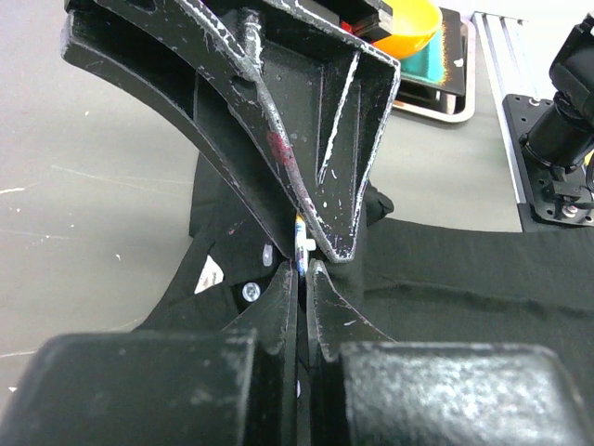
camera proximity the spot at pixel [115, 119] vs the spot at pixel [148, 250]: spot at pixel [148, 250]
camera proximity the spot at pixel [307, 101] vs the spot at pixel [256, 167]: spot at pixel [307, 101]
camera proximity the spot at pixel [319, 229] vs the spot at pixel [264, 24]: spot at pixel [264, 24]
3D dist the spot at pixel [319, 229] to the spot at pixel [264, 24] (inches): 3
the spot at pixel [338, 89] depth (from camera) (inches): 5
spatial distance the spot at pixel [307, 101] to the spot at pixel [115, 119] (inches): 13
